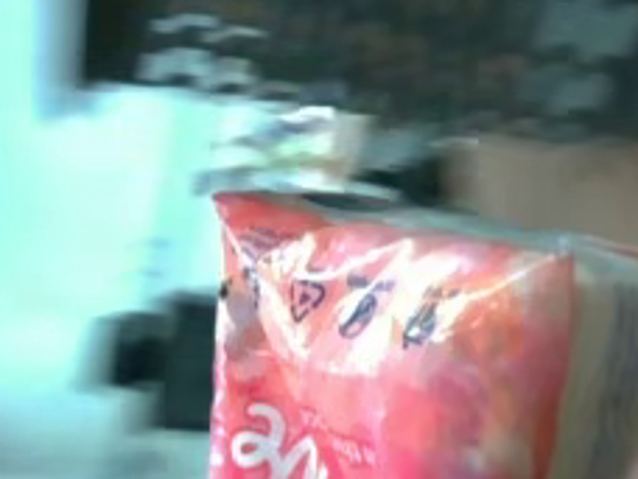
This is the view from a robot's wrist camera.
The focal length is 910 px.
Give me the depth of the surface at (261,359).
=> Roughly 11.1cm.
Give me the depth of the surface at (144,186).
=> Roughly 278.3cm.
Give me the depth of the surface at (242,85).
=> Roughly 41.2cm.
Give me the depth of the surface at (505,399).
=> Roughly 7.8cm.
Give me the depth of the surface at (43,365).
=> Roughly 314.4cm.
